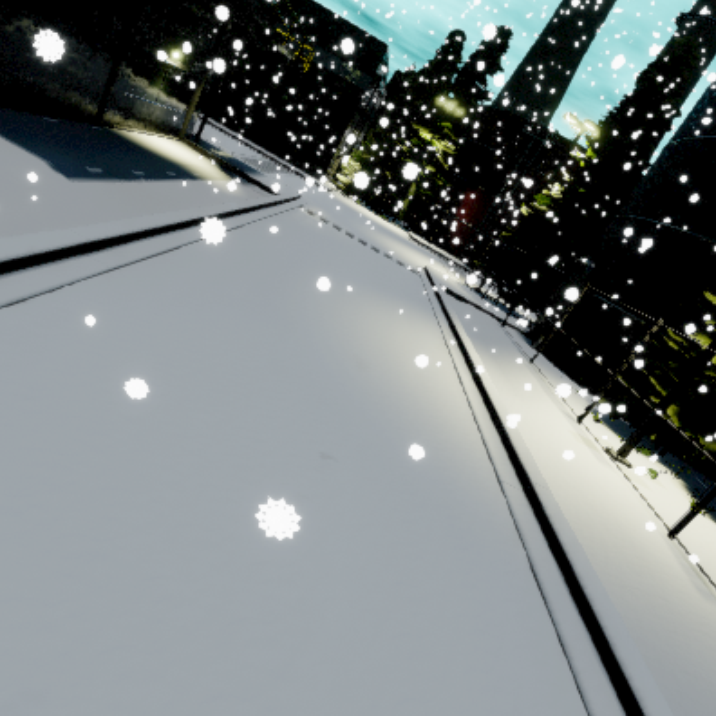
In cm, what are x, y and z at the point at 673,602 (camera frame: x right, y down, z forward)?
(432, 340, 811)

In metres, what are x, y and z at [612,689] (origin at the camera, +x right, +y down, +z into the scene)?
(2.32, 3.07, 5.29)

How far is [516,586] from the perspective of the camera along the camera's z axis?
6.24 m

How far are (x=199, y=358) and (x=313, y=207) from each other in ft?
82.9

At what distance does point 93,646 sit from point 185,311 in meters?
5.86

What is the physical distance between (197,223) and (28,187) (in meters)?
3.93

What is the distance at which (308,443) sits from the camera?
6.66 m

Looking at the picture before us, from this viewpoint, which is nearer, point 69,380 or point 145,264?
point 69,380

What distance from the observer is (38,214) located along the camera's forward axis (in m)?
9.34

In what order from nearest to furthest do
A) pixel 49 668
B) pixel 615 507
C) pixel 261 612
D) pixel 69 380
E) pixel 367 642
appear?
pixel 49 668 → pixel 261 612 → pixel 367 642 → pixel 69 380 → pixel 615 507

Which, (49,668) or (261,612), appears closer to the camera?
(49,668)

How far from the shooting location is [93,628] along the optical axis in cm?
311

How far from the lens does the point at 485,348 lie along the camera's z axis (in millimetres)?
20817

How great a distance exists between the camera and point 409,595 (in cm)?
504

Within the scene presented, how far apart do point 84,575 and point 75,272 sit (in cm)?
499

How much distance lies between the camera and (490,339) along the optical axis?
889 inches

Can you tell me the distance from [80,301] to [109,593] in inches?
175

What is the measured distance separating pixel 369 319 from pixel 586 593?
8.94m

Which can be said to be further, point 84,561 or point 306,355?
point 306,355

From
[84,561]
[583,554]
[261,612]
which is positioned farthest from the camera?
[583,554]

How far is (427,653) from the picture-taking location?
4.48m

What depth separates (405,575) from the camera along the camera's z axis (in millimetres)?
5302

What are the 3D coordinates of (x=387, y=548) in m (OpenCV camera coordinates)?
(0.28, 1.87, 5.56)
